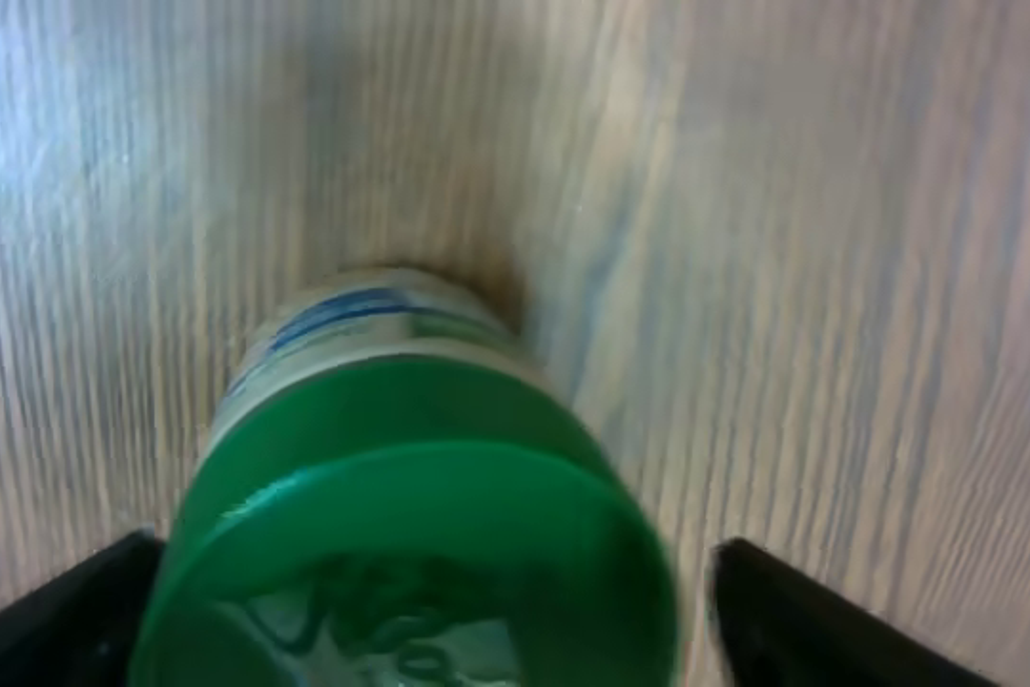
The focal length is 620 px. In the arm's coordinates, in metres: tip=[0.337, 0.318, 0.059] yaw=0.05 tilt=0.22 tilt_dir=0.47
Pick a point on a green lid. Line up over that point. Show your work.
Green lid: pixel (412, 476)
Going straight down, the gripper lands at: (453, 567)
Error right in the image ≈ -0.008 m
Error up in the image ≈ 0.028 m
Image right, in the arm's axes = (cos(yaw), sin(yaw)) = (cos(0.05), sin(0.05)) = (0.999, 0.050)
Image up, in the arm's axes = (-sin(yaw), cos(yaw)) = (-0.050, 0.999)
Move = error right · image right + error up · image up = -0.008 · (0.999, 0.050) + 0.028 · (-0.050, 0.999) = (-0.009, 0.028) m
Target = tip + move = (0.337, 0.318) + (-0.009, 0.028) = (0.328, 0.346) m
Distance to move = √((-0.009)² + 0.028²) = 0.029 m
Already lined up (within 0.02 m)? 0.029 ≥ 0.02, so no
